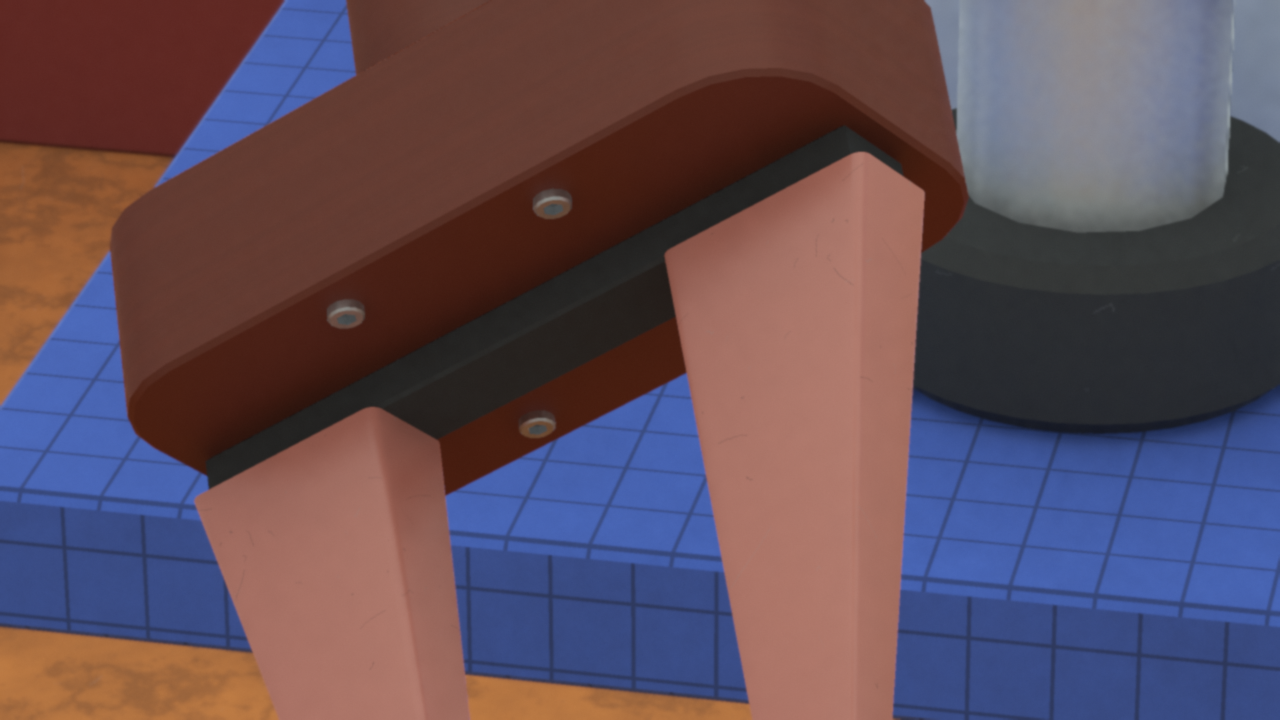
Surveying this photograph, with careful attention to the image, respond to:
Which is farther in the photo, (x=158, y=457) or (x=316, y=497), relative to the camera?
(x=158, y=457)

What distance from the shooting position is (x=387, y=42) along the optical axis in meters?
0.754

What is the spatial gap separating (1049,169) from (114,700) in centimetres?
173.2

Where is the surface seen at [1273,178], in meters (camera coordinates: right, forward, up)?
(0.121, 1.092, 0.035)

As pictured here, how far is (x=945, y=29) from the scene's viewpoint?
1.198 meters

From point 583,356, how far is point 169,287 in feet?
0.183

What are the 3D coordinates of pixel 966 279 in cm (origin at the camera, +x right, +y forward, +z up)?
(6.1, 106.3, 1.5)

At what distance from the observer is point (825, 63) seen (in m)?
0.713

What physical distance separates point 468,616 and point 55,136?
2.318 meters

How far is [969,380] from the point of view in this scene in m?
1.072

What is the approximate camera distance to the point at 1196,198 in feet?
3.528

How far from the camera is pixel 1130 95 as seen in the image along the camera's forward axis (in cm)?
105.8

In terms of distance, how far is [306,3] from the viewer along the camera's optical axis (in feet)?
4.141

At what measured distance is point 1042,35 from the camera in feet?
3.464

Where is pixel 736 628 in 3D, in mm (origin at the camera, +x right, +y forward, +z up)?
(12, 700, -33)

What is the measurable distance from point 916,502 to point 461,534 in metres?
0.084

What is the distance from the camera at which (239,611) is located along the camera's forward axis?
2.463 ft

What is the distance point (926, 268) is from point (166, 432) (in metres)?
0.333

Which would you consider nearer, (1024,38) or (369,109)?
(369,109)

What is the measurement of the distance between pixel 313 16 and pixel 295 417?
1.657ft
